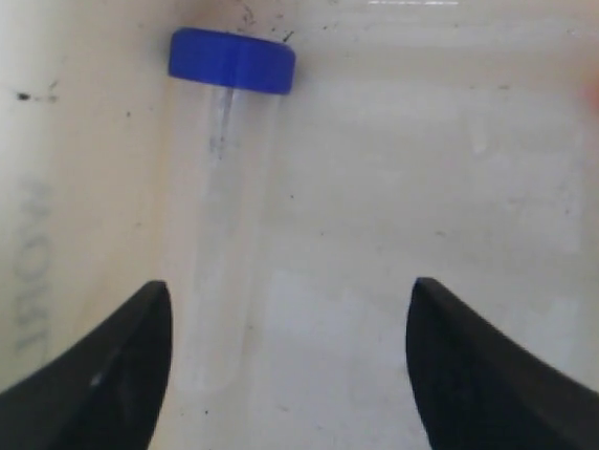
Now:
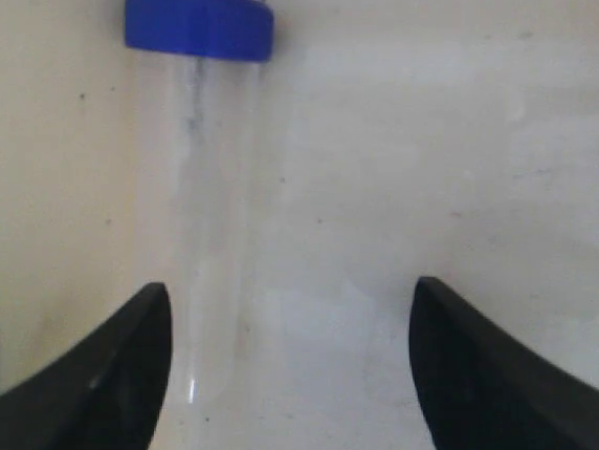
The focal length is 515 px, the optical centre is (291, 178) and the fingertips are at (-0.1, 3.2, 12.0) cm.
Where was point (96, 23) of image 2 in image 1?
[147, 54]
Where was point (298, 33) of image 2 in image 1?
[313, 71]
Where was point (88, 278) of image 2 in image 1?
[121, 271]
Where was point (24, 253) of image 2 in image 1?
[78, 243]
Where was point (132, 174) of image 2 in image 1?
[162, 184]
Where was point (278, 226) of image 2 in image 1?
[284, 235]
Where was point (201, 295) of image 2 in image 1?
[214, 293]
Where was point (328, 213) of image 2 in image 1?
[327, 226]
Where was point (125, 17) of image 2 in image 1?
[170, 51]
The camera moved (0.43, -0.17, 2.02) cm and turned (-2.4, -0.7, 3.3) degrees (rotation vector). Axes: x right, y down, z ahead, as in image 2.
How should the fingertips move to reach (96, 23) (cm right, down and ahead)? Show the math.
In image 1: (147, 54)
Lens distortion: small
Corrected for the turn = (147, 54) rotated by (2.4, 0.7, -3.3) degrees = (145, 40)
Disparity in x = 145 - 96 = 49 px
Pixels from centre = 145 - 291 = -146 px
Depth = (focal length × move right - pixels from centre × move ahead) / disparity = (515 × 0.43 - (-146) × 2.02) / 49 = (221.45 - (-294.92)) / 49 = 516.37 / 49 = 10.5 cm
Right of the camera = (x - centre x) × depth / focal length = (96 - 291) × 10.5 / 515 = -4.0 cm
Down from the camera = (y - centre y) × depth / focal length = (23 - 178) × 10.5 / 515 = -3.2 cm
From the fingertips = (right, down, depth) - fingertips = (-4.0, -3.2, 10.5) - (-0.1, 3.2, 12.0) = (-3.9, -6.4, -1.5) cm
Between the fingers? no
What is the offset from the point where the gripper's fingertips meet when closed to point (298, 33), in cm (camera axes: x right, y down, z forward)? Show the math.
In image 1: (313, 71)
Lens distortion: small, but the point shifts too little to triangulate reliably
Depth ≈ 12.8 cm
Right of the camera = (x - centre x) × depth / focal length = (298 - 291) × 12.8 / 515 = 0.2 cm
Down from the camera = (y - centre y) × depth / focal length = (33 - 178) × 12.8 / 515 = -3.6 cm
From the fingertips = (right, down, depth) - fingertips = (0.2, -3.6, 12.8) - (-0.1, 3.2, 12.0) = (0.3, -6.8, 0.8) cm
Between the fingers? no
